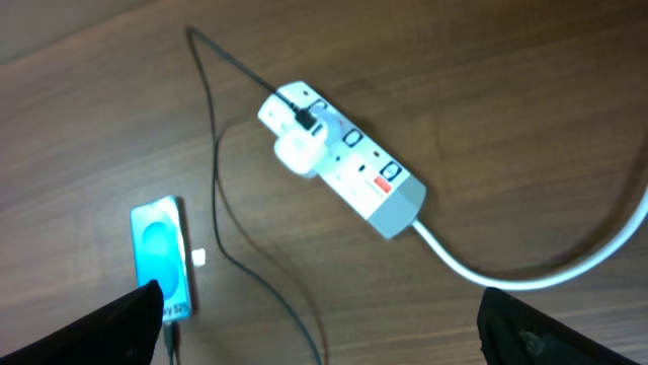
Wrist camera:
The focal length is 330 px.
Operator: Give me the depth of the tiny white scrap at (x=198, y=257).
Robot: 39.3 cm
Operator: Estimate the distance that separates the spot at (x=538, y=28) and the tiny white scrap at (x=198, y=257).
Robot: 46.0 cm
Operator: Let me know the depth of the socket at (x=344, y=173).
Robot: 34.4 cm
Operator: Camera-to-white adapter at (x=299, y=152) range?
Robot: 32.6 cm
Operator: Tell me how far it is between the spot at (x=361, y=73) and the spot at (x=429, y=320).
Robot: 27.9 cm
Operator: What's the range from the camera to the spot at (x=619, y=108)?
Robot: 31.8 cm
